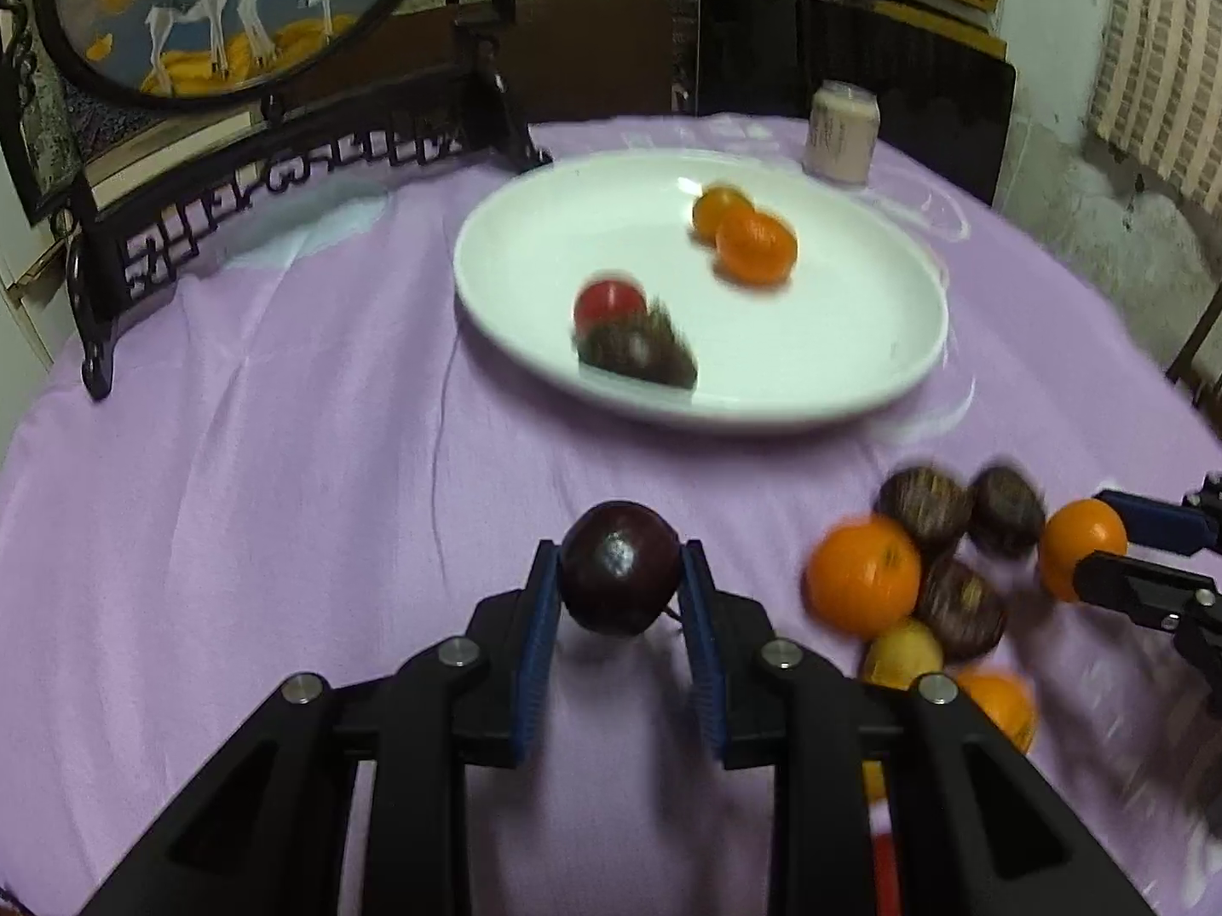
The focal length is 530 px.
Can I get the width of the dark plum @ <619, 579>?
A) 0.027 m B) 0.050 m

A

What distance separates the dark plum @ <619, 579> from the camera?
A) 0.104 m B) 0.057 m C) 0.338 m D) 0.187 m

A

